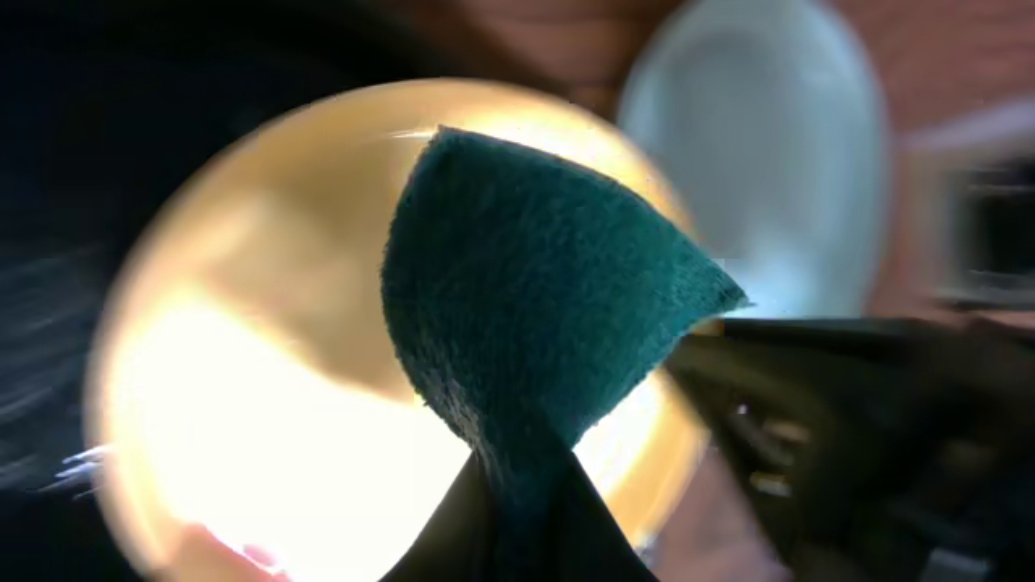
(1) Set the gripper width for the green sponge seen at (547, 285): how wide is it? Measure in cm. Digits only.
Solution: 5.1
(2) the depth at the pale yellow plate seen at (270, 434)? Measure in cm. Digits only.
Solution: 16.5
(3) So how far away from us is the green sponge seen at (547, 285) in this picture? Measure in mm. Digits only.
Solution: 83
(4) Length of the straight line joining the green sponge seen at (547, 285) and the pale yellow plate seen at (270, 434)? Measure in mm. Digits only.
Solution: 126
